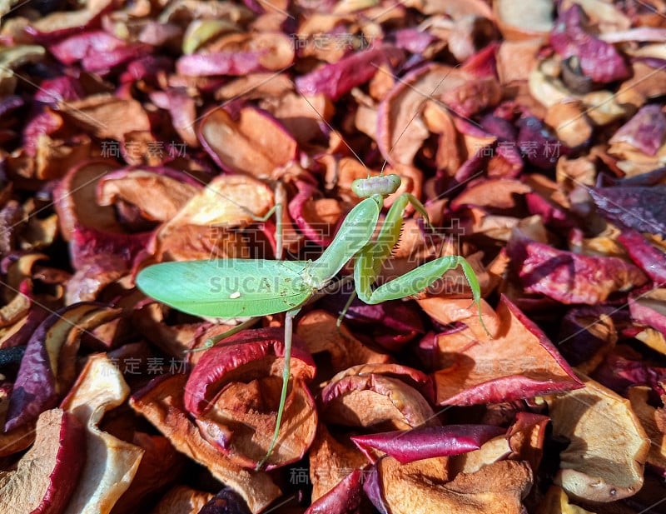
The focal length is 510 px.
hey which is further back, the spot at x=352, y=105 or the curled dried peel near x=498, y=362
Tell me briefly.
The spot at x=352, y=105, I'd say.

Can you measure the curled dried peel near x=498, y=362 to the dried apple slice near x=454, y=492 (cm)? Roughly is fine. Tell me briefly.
4 cm

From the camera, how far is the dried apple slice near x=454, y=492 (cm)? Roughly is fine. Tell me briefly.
Close to 11 cm.

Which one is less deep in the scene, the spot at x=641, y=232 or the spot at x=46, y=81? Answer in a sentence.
The spot at x=641, y=232 is nearer the lens.

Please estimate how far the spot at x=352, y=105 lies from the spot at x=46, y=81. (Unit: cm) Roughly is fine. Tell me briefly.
Roughly 10 cm in a straight line.

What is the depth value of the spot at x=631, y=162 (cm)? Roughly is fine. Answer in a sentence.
The spot at x=631, y=162 sits about 16 cm away.

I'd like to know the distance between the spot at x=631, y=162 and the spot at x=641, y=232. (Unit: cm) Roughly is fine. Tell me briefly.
Just about 3 cm.

